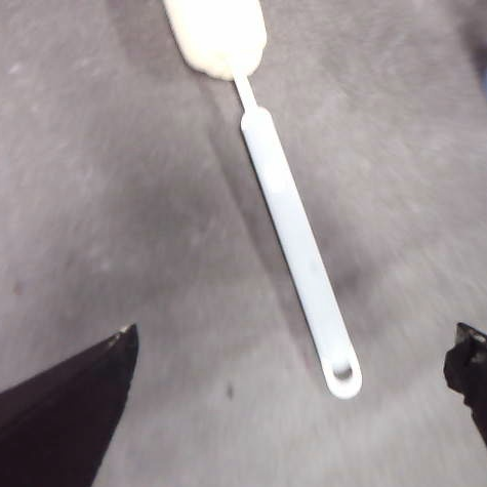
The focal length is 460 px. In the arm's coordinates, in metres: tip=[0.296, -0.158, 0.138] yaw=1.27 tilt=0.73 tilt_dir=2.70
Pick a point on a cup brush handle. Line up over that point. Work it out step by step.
Cup brush handle: pixel (340, 364)
Where the gripper would land: (270, 380)
Gap right in the picture ≈ 0.038 m
Gap up in the picture ≈ 0.009 m
Picture right, in the arm's axes = (cos(yaw), sin(yaw)) = (cos(1.27), sin(1.27)) = (0.296, 0.955)
Picture up, in the arm's axes = (-sin(yaw), cos(yaw)) = (-0.955, 0.296)
Move = gap right × picture right + gap up × picture up = 0.038 × (0.296, 0.955) + 0.009 × (-0.955, 0.296) = (0.003, 0.039) m
Goal = tip + move = (0.296, -0.158) + (0.003, 0.039) = (0.299, -0.119) m
Distance to move = √(0.003² + 0.039²) = 0.039 m
Lined up to begin with (within 0.02 m)? 0.039 ≥ 0.02, so no
